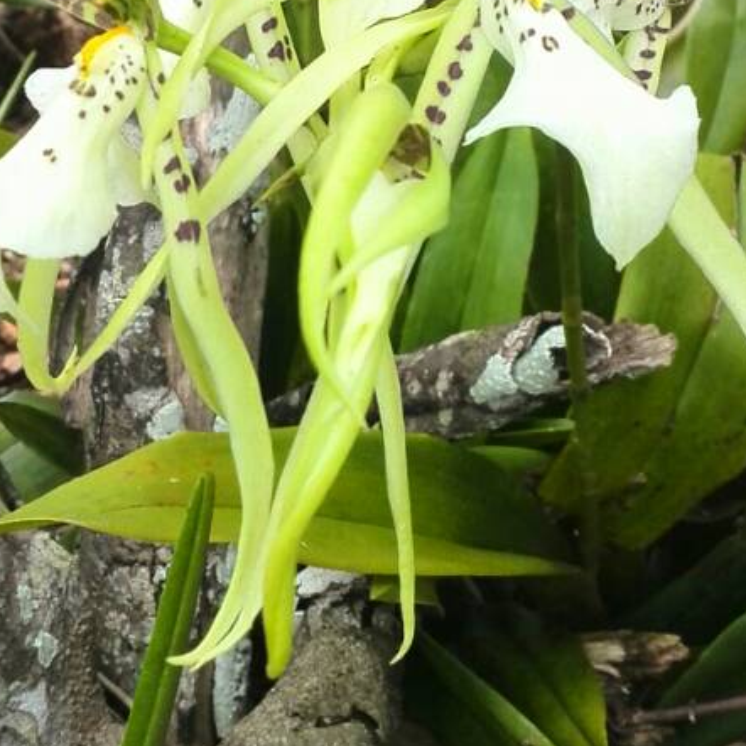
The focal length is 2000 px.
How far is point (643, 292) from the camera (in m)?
0.54
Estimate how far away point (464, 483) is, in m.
0.50
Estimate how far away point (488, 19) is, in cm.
38.5
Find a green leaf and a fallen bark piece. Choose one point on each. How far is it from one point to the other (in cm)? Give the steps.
Green leaf: at (348, 517), depth ≈ 47.7 cm
Fallen bark piece: at (503, 373), depth ≈ 49.2 cm
Offset in the image plane ≈ 5.0 cm
Depth offset = 49.2 − 47.7 = 1.5 cm
Total distance = √(offset in the image plane² + depth offset²) = √(5.0² + 1.5²) = 5.2 cm
